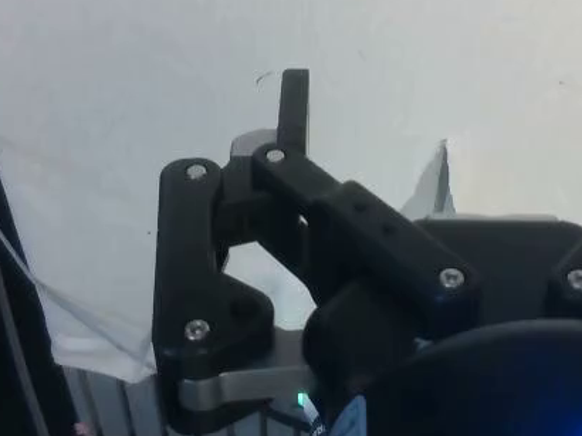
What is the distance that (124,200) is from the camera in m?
0.78

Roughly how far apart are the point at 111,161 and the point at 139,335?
9.66 inches

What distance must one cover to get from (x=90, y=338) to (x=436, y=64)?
50.0cm

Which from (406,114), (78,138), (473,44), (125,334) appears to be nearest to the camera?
(473,44)

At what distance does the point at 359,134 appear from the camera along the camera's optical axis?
0.70 meters

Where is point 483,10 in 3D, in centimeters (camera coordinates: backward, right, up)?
(-60.6, 13.7, 14.7)

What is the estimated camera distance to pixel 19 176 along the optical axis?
773mm

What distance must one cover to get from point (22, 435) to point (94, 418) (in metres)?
0.12

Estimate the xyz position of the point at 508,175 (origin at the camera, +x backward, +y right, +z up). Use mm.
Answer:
(-715, 183, 36)

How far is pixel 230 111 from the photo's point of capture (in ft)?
2.28

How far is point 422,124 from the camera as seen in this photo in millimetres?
685

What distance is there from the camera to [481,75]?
64.6cm

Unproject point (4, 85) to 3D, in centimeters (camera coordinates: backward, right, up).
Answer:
(-70.0, -22.4, 10.4)

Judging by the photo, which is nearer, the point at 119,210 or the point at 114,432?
the point at 119,210

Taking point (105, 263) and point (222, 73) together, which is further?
point (105, 263)

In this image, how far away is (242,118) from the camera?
0.70 metres

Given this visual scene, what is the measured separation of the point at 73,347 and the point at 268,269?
0.26m

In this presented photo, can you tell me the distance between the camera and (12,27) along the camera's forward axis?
25.92 inches

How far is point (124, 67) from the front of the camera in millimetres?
674

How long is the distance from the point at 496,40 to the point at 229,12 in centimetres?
19.5

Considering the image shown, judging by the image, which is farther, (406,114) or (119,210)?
(119,210)

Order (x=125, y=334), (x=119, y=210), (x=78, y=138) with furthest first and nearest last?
(x=125, y=334) > (x=119, y=210) > (x=78, y=138)

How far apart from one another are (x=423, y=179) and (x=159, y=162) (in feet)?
0.74
